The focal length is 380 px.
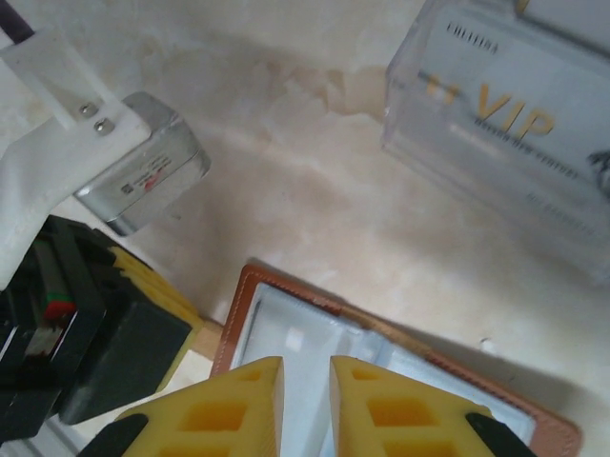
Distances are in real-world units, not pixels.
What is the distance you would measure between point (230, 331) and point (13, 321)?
0.112m

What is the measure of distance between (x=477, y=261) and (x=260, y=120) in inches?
5.09

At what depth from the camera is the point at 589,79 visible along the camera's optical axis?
105 millimetres

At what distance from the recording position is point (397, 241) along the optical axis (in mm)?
172

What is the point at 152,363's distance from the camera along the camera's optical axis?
158 mm

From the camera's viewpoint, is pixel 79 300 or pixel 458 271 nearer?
pixel 79 300

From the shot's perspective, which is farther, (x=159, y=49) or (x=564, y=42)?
(x=159, y=49)

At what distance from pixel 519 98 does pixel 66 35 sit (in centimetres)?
30.2

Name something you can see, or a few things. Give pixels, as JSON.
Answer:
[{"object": "clear plastic tray", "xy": [505, 133]}]

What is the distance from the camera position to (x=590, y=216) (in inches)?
5.11

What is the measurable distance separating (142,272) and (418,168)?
13.9 cm

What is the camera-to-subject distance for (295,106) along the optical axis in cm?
19.4

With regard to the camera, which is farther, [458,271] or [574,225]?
[458,271]

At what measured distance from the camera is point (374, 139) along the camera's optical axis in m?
0.177

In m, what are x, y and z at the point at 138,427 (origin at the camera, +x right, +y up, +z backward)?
(-0.027, -0.032, -0.060)

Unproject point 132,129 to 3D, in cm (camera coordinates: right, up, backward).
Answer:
(-5.2, 3.1, -11.3)

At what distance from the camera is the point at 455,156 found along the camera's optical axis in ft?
0.517

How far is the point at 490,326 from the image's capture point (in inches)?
6.17
